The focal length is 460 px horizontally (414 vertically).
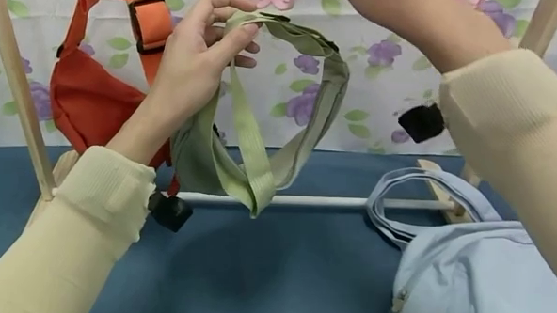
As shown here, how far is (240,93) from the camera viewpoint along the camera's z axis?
0.439 metres

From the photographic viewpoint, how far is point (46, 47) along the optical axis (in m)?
0.635

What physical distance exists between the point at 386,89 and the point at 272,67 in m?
0.175

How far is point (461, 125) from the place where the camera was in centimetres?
35.0

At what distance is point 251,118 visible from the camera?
1.463 feet

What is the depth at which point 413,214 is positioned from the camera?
0.725 meters

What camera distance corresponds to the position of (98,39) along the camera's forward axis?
0.627 m

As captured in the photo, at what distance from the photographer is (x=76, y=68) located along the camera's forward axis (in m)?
0.565

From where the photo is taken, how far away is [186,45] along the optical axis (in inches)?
14.61

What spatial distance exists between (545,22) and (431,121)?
0.230m

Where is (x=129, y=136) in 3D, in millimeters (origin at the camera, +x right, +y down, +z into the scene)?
(-118, -17, 358)

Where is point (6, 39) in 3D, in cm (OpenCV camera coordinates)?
(-31.1, -14.6, 47.1)

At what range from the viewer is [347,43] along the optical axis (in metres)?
0.692

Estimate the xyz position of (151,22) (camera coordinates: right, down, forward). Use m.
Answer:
(-0.127, -0.151, 0.443)
